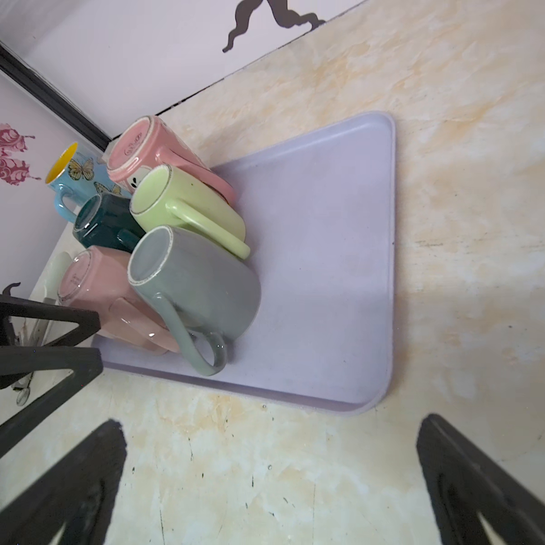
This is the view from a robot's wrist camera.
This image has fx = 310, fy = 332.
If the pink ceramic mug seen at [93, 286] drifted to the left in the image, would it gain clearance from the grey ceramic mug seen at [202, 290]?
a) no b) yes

b

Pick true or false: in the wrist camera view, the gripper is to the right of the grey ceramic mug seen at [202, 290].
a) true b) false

a

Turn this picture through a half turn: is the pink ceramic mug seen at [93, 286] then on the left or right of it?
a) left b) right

b

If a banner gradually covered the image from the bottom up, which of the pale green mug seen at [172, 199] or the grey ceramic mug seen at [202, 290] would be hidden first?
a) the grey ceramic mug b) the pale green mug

a

